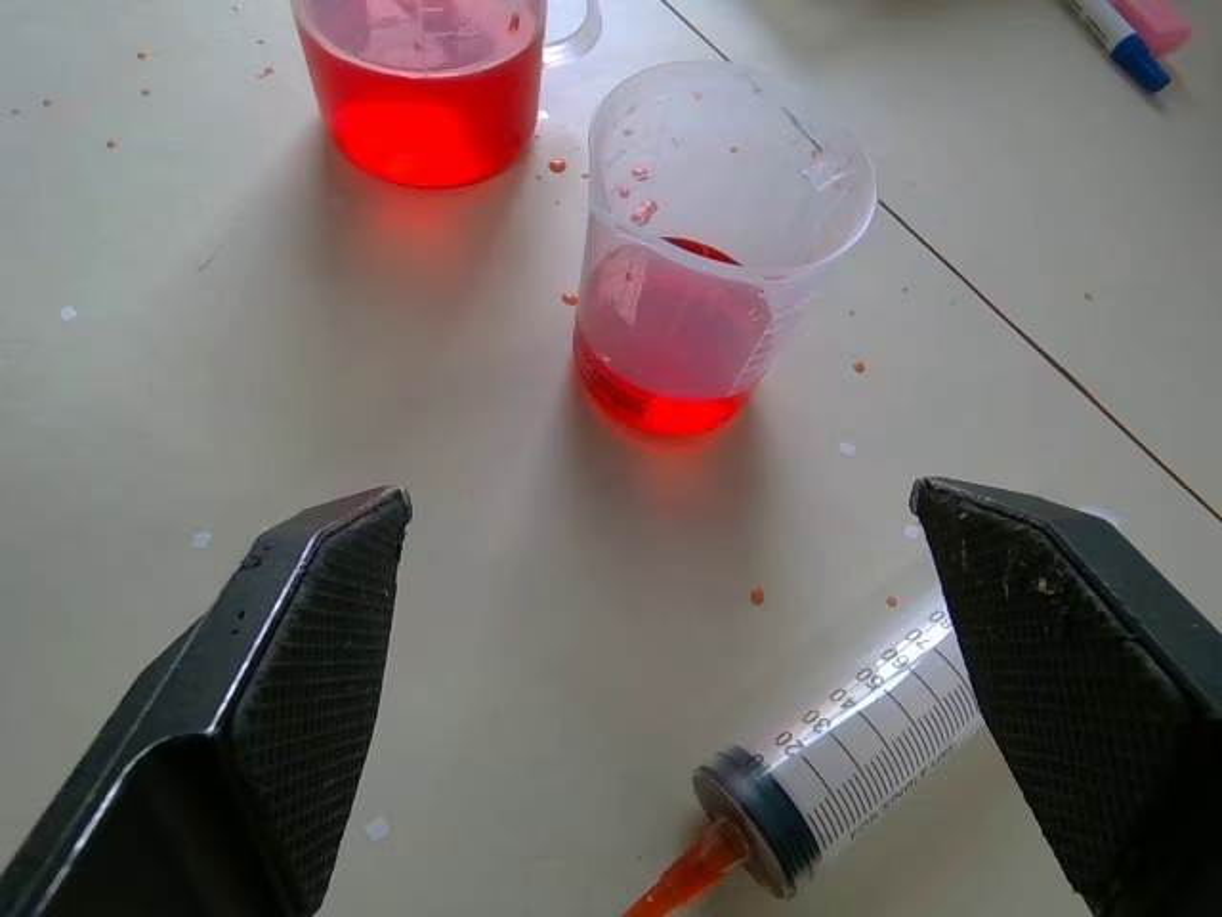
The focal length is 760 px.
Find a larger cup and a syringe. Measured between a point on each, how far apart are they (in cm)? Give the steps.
Larger cup: pixel (426, 85), depth ≈ 25.1 cm
Syringe: pixel (787, 807), depth ≈ 18.3 cm
Difference across the image ≈ 23.5 cm
Depth difference = 25.1 − 18.3 = 6.8 cm
Total distance = √(difference across the image² + depth difference²) = √(23.5² + 6.8²) = 24.5 cm
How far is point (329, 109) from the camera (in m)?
0.275
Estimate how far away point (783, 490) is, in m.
0.256
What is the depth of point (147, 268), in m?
0.260
